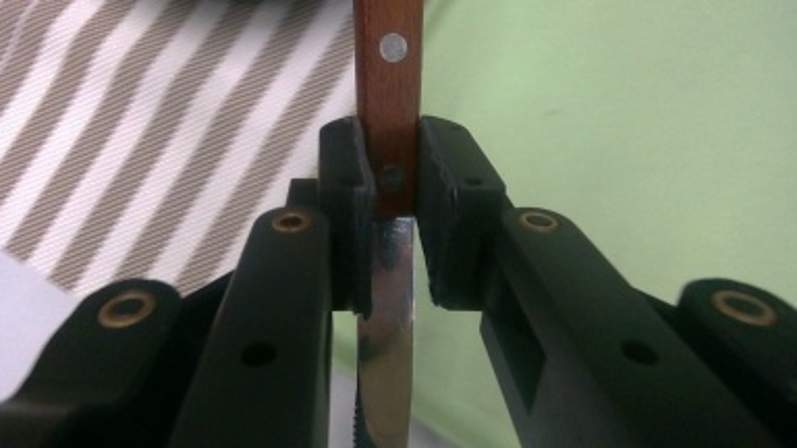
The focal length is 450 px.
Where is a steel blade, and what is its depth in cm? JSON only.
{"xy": [387, 345], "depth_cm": 10.9}
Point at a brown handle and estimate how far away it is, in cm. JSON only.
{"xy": [389, 65], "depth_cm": 9.4}
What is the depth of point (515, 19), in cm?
17.6
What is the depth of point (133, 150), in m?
0.183
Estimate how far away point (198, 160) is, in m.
0.182
